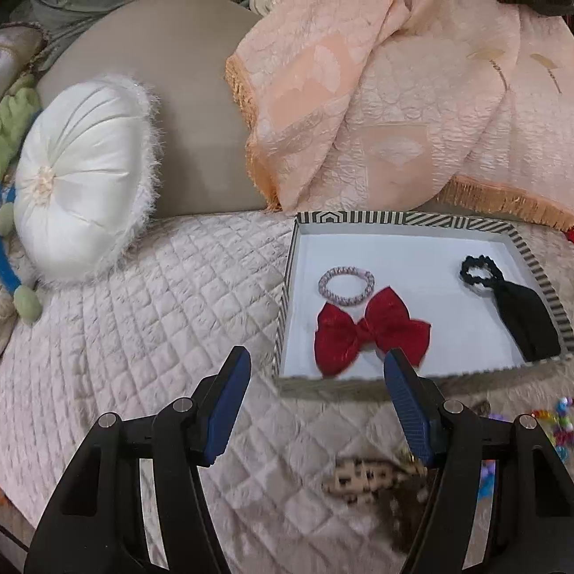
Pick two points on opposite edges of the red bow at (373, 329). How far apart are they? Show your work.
Real span ≈ 10.8 cm
Edges: (315, 336), (428, 323)
Span in pixels = √((428 - 315)² + (336 - 323)²) = 114 px
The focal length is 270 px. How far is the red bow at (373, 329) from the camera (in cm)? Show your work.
Depth = focal length · real span / span in pixels = 270 · 10.8 / 114 = 25.6 cm
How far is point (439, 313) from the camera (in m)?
0.278
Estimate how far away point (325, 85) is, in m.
0.290
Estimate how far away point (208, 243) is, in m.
0.390
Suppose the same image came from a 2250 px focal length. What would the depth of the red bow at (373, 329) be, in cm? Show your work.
Depth = focal length · real span / span in pixels = 2250 · 10.8 / 114 = 213.2 cm
